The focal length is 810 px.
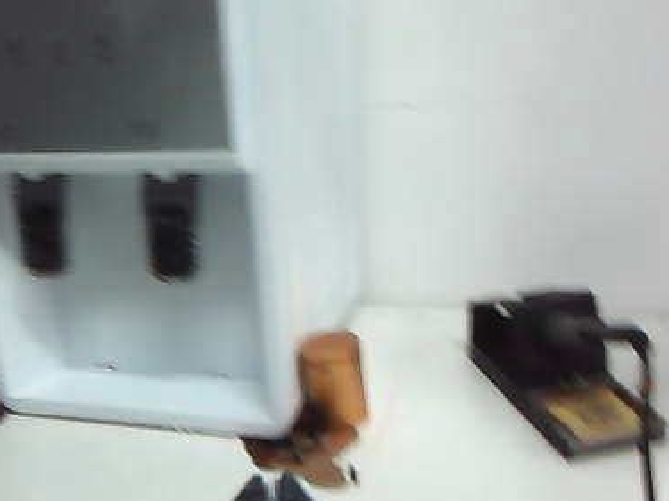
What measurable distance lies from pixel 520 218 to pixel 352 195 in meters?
0.153

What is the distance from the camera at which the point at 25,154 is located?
0.533 meters

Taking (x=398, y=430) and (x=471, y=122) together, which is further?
(x=471, y=122)

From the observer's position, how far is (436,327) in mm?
756

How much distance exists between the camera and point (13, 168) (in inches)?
21.34

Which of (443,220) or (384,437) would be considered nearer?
(384,437)

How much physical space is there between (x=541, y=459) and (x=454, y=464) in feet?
0.193

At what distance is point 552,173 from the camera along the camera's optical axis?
0.730 meters

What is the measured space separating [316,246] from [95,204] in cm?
17.0

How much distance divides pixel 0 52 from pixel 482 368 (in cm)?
43.3

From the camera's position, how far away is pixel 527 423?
60.4cm

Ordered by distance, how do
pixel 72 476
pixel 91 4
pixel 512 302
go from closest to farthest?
pixel 91 4, pixel 72 476, pixel 512 302

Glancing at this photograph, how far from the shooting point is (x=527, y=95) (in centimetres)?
70.9

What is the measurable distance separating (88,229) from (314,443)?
0.230m

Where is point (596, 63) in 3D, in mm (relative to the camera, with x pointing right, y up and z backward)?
(210, 150, -689)

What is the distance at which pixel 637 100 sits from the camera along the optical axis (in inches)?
27.31

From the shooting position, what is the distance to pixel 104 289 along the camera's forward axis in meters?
0.626

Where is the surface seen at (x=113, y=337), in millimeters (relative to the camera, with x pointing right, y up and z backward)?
(-182, -72, -651)

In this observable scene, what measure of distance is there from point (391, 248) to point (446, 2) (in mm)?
226

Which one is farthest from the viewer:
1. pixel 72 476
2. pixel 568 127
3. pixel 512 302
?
pixel 568 127

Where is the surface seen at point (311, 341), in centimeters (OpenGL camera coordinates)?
(-1.7, -6.7, -59.8)

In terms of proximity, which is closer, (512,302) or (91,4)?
(91,4)

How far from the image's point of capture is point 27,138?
528mm
